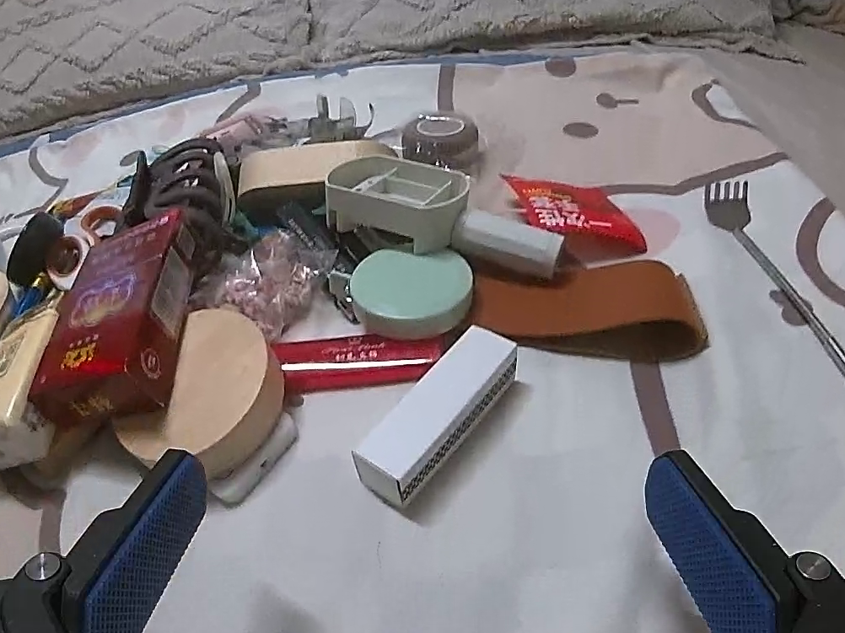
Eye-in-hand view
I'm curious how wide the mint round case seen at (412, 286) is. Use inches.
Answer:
Something like 1.9 inches.
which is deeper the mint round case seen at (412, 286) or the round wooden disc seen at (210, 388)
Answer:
The mint round case is farther.
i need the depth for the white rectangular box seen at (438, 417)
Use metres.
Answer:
Depth: 0.156 metres.
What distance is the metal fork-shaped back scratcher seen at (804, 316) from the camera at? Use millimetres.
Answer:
Somewhere near 181 millimetres.
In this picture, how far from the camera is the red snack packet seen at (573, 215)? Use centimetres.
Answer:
23.2 centimetres or so.
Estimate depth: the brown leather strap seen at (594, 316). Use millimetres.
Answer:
Around 190 millimetres.
